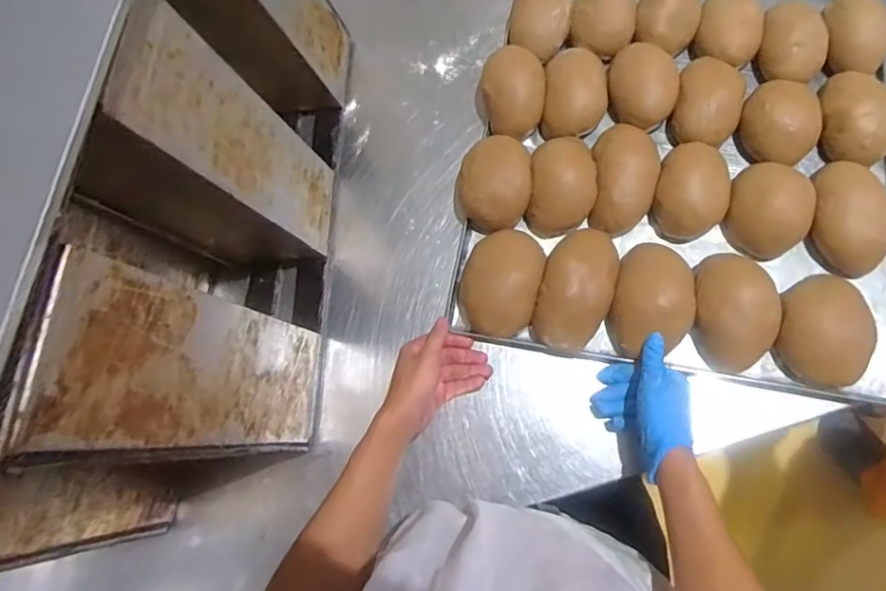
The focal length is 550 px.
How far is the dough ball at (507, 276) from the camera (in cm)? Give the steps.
Opposite edges: (501, 230), (501, 337)
Actual size: about 13.2 cm
Size in pixels = 337 - 230 = 107 px
Distance from the camera = focal length * actual size / size in pixels = 550 * 13.2 / 107 = 67.9 cm
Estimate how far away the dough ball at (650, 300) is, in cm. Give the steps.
Opposite edges: (636, 245), (636, 357)
Actual size: about 13.5 cm
Size in pixels = 357 - 245 = 112 px
Distance from the camera = focal length * actual size / size in pixels = 550 * 13.5 / 112 = 66.3 cm
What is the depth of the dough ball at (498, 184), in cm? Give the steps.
Opposite edges: (494, 135), (494, 232)
Actual size: about 12.9 cm
Size in pixels = 232 - 135 = 97 px
Distance from the camera = focal length * actual size / size in pixels = 550 * 12.9 / 97 = 73.1 cm
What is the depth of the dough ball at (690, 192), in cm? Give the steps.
Opposite edges: (689, 142), (689, 241)
Actual size: about 13.0 cm
Size in pixels = 241 - 142 = 99 px
Distance from the camera = focal length * actual size / size in pixels = 550 * 13.0 / 99 = 72.2 cm
